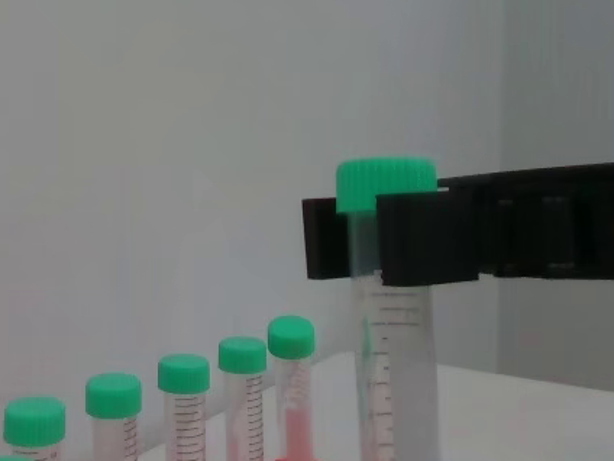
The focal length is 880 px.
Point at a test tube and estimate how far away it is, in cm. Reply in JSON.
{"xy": [244, 355], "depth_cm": 37.0}
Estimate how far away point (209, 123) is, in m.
0.647
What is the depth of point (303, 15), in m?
0.738
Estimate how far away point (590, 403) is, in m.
0.660
